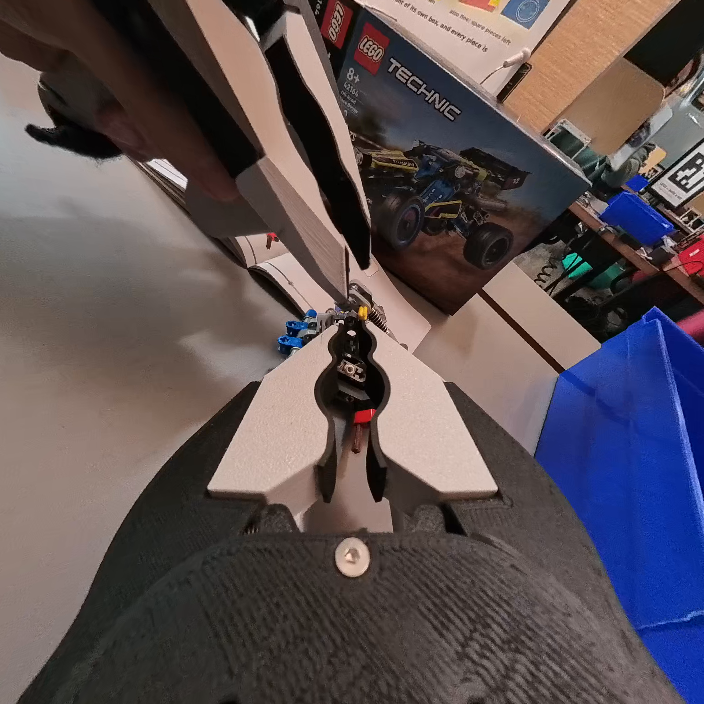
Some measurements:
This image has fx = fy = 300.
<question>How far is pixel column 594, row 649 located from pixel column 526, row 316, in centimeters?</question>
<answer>~40.3 centimeters</answer>
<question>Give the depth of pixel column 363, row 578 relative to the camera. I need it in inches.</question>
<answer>~1.9 inches</answer>
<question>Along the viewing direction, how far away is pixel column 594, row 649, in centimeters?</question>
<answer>~4.1 centimeters</answer>
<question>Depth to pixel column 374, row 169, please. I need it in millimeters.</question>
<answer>~244 millimeters</answer>
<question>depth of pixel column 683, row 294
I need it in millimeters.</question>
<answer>~1157 millimeters</answer>
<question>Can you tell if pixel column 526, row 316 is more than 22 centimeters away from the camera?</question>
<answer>Yep</answer>
